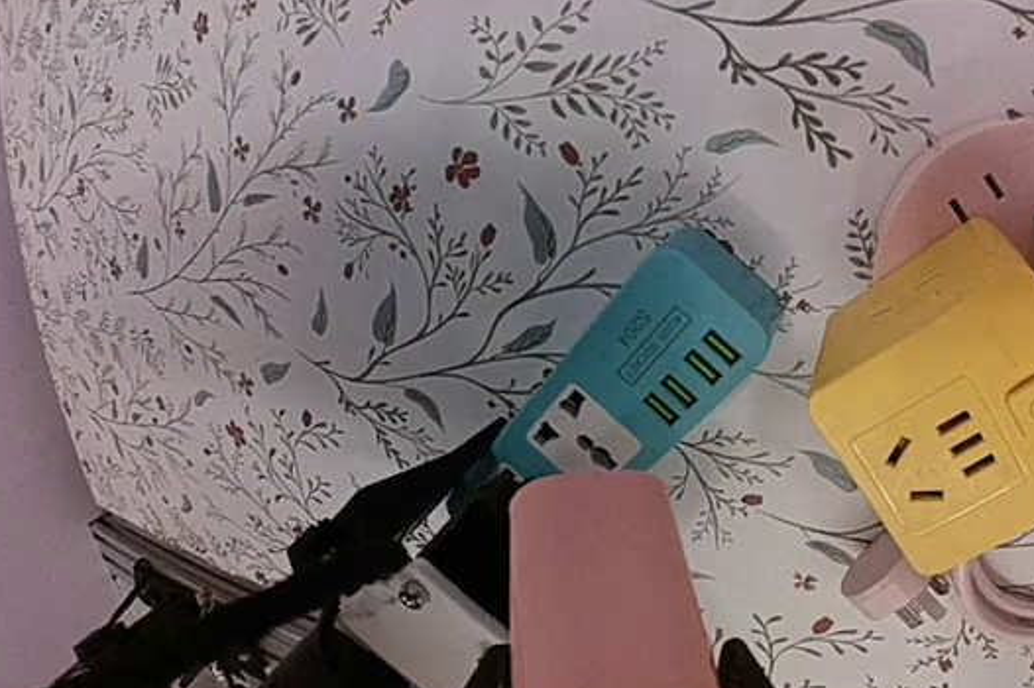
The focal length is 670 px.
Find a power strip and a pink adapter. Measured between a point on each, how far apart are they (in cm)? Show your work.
Power strip: pixel (681, 335), depth ≈ 21.0 cm
Pink adapter: pixel (616, 685), depth ≈ 7.1 cm
Gap across the image ≈ 4.5 cm
Depth gap = 21.0 − 7.1 = 13.9 cm
Total distance = √(gap across the image² + depth gap²) = √(4.5² + 13.9²) = 14.6 cm
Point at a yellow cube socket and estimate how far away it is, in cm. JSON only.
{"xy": [956, 403], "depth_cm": 13.0}
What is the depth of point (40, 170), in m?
0.42
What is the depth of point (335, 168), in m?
0.29
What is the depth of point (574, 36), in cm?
22.7
